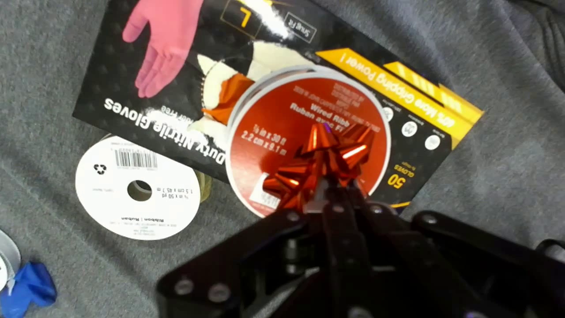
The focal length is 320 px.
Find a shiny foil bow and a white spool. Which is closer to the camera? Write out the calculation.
Shiny foil bow: at (332, 155), depth ≈ 16.2 cm
White spool: at (146, 214), depth ≈ 27.8 cm
Compare the depths: 16.2 < 27.8
Closer to the camera: shiny foil bow
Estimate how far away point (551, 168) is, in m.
0.312
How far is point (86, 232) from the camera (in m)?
0.302
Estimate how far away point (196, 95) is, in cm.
20.3
